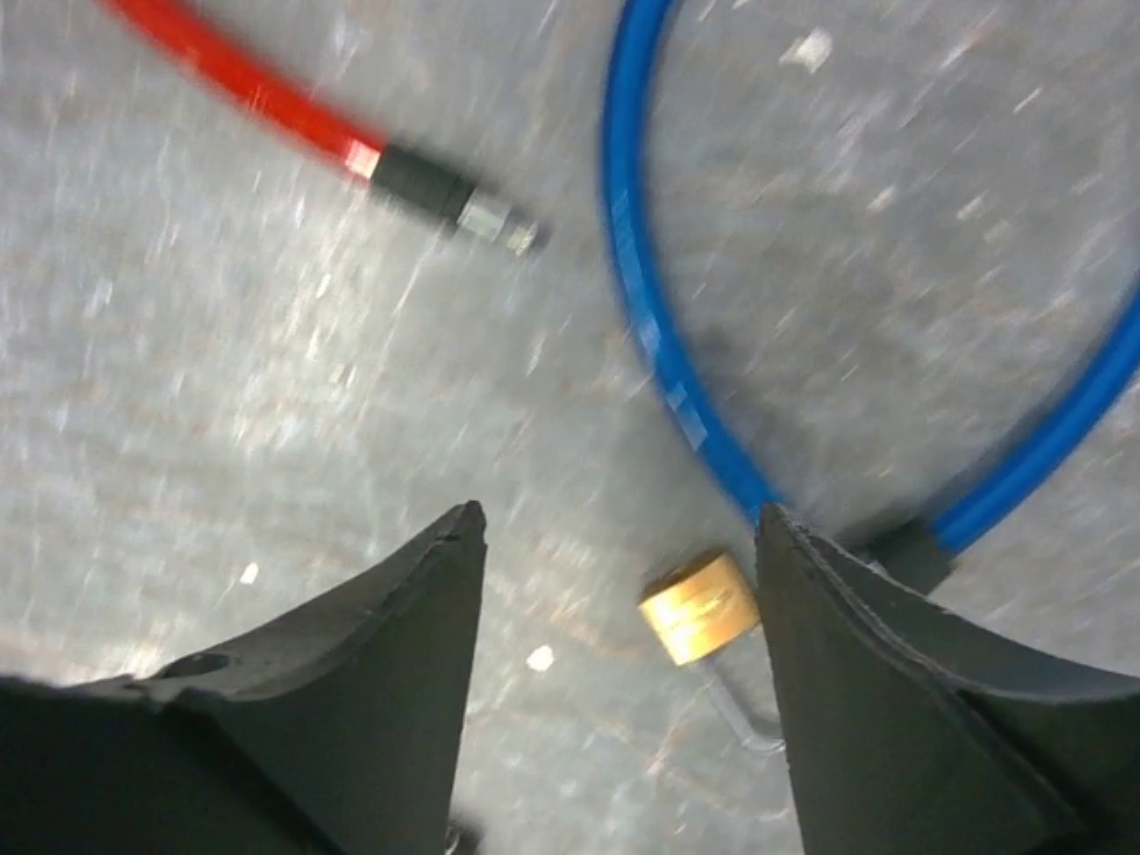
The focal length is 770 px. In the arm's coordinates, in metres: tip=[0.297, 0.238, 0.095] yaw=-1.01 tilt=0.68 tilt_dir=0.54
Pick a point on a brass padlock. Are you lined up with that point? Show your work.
Brass padlock: pixel (700, 615)
Spot straight below the gripper: (619, 425)
Error right in the image ≈ 0.025 m
Error up in the image ≈ -0.057 m
Image right, in the arm's axes = (cos(yaw), sin(yaw)) = (cos(-1.01), sin(-1.01)) = (0.532, -0.847)
Image up, in the arm's axes = (-sin(yaw), cos(yaw)) = (0.847, 0.532)
Move = error right × image right + error up × image up = 0.025 × (0.532, -0.847) + (-0.057) × (0.847, 0.532) = (-0.035, -0.051) m
Target = tip + move = (0.297, 0.238) + (-0.035, -0.051) = (0.262, 0.187) m
Length of the move = √((-0.035)² + (-0.051)²) = 0.062 m
Lined up (within 0.02 m)? 0.062 ≥ 0.02, so no
